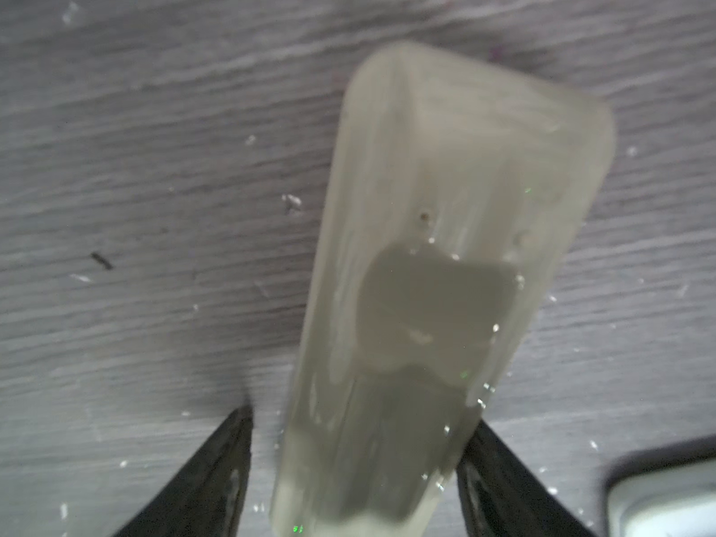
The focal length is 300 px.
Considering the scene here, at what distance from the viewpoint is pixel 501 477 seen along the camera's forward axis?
0.07 metres

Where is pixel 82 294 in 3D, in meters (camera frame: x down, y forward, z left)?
(0.007, 0.080, 0.076)

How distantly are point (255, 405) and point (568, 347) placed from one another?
9.6cm

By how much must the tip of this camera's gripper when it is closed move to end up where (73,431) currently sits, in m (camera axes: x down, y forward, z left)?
(0.004, 0.005, 0.093)

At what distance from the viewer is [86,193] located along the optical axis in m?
0.07

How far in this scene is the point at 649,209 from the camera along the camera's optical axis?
7.3 cm

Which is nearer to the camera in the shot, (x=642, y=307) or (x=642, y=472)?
(x=642, y=307)

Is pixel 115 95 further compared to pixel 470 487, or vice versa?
pixel 470 487

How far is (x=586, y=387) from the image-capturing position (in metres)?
0.10

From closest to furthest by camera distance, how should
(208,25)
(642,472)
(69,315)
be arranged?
(208,25)
(69,315)
(642,472)

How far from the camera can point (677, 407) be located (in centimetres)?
9.9

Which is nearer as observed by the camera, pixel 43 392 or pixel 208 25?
pixel 208 25

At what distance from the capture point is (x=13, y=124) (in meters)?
0.06

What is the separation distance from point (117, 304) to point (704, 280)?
157 mm

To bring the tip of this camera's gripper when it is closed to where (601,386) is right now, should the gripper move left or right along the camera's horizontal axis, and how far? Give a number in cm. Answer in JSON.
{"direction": "right", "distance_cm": 7.8}

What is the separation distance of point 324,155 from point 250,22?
2.7 centimetres

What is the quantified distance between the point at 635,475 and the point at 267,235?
0.15m

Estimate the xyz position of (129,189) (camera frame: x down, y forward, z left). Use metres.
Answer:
(-0.018, 0.069, 0.055)

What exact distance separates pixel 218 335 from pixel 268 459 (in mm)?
50

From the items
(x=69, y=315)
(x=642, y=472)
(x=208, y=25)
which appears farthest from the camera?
(x=642, y=472)

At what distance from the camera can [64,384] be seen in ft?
0.30

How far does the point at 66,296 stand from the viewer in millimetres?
80

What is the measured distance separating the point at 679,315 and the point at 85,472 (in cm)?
19.8

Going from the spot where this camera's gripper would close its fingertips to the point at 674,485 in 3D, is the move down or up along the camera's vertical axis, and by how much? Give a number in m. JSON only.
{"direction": "down", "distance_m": 0.018}

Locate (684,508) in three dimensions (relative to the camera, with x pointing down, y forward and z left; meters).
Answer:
(0.070, 0.099, -0.101)

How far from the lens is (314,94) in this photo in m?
0.06

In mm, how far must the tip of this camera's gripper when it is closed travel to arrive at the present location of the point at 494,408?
48
